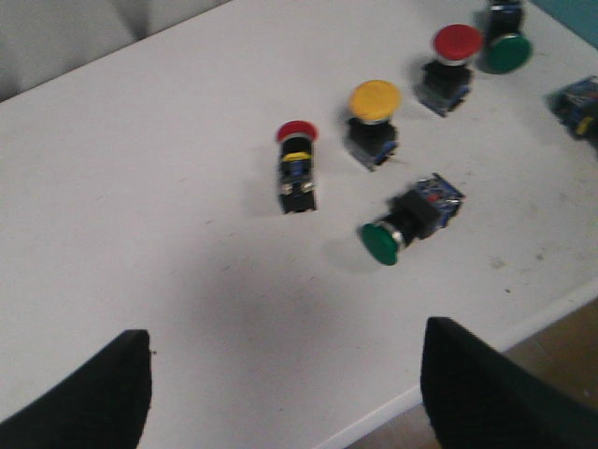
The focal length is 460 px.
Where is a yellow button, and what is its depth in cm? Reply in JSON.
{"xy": [375, 100], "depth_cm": 36.4}
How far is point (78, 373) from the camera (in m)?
0.083
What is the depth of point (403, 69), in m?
0.454
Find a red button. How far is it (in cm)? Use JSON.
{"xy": [458, 42], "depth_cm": 38.6}
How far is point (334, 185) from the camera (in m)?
0.408
